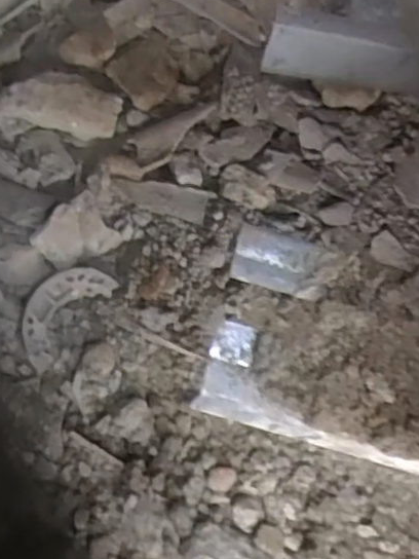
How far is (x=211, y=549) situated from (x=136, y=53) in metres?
0.453

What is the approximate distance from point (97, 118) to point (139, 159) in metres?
0.059

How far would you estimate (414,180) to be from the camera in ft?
2.096

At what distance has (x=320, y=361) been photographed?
27.6 cm

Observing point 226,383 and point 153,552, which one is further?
point 153,552

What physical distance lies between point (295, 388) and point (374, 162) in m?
0.428

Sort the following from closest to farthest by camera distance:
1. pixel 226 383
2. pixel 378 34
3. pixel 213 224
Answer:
pixel 226 383 < pixel 378 34 < pixel 213 224

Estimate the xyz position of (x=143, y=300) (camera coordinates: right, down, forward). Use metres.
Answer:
(-0.057, 0.017, 0.565)

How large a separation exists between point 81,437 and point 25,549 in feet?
0.286

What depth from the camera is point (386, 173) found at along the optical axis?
0.644 meters

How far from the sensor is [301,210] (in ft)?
2.021

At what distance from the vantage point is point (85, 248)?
583mm

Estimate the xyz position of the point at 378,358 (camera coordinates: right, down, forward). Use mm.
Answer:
(67, 30, 279)

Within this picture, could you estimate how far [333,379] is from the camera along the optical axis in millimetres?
272

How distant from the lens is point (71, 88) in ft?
1.977

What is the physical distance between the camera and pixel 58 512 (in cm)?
49.9

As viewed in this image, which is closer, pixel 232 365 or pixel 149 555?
pixel 232 365

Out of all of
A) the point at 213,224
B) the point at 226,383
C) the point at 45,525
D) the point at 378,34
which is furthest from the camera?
the point at 213,224

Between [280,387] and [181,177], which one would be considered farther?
[181,177]

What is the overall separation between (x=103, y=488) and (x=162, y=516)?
0.049 metres

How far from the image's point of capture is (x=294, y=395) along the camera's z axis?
0.270 meters

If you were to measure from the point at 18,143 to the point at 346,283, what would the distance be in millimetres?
430

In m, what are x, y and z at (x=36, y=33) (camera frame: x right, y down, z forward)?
(-0.184, -0.262, 0.653)
